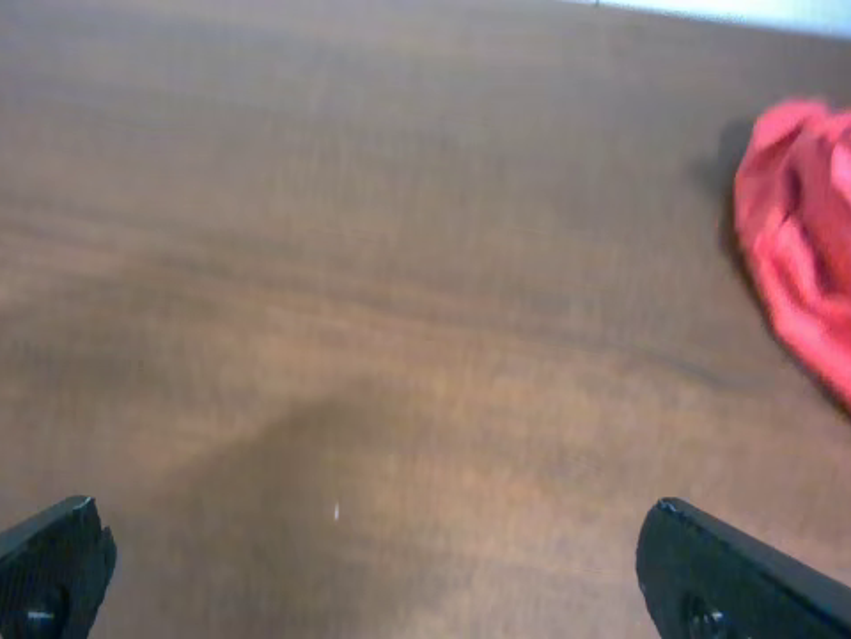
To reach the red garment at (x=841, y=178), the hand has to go right.
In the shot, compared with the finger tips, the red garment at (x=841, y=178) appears higher.
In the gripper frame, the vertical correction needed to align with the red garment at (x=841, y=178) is 1.9 centimeters up.
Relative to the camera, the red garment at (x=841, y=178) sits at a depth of 27.0 centimeters.
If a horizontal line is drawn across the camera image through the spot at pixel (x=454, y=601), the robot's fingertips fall above it.
